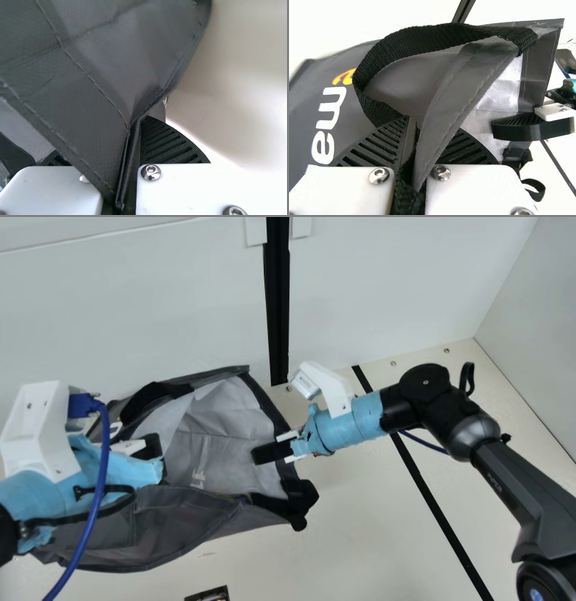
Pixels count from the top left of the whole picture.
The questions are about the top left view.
In this image, the depth of the surface at (244,143) is roughly 241 mm.
The z-distance from the camera to the surface at (268,80) is 242 mm.
The camera is separated from the surface at (271,35) by 255 mm.
